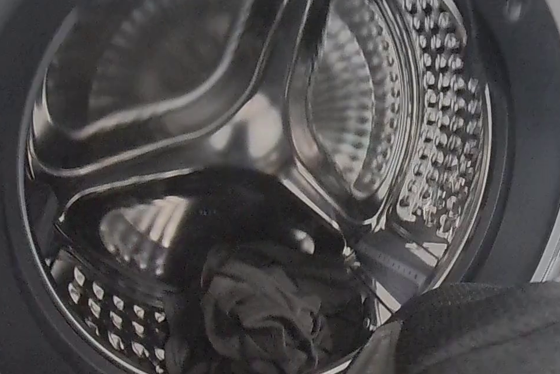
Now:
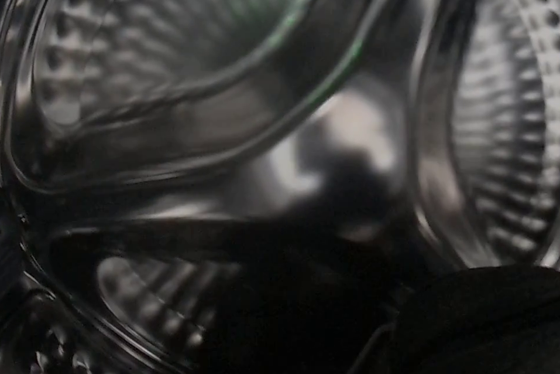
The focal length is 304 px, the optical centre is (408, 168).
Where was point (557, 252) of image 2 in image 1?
[391, 176]
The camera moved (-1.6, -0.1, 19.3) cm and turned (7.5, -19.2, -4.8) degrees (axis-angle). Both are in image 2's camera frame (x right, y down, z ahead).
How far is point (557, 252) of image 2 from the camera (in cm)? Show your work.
In image 1: (391, 176)
Lens distortion: too large to triangulate
Depth ≈ 27.7 cm
